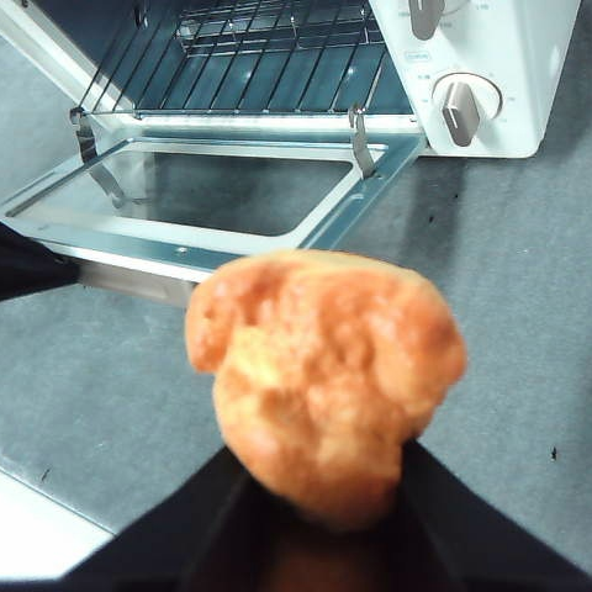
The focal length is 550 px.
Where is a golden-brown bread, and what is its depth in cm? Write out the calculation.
Pixel: (336, 350)
Opposite edges: (191, 303), (423, 427)
Span in the image = sqrt((423 - 191)^2 + (427 - 303)^2) = 263 px
True span: about 4.3 cm
Distance from the camera = focal length * true span / span in the image = 550 * 4.3 / 263 = 9.0 cm
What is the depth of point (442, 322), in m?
0.088
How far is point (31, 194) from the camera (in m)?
0.432
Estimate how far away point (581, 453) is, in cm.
27.6
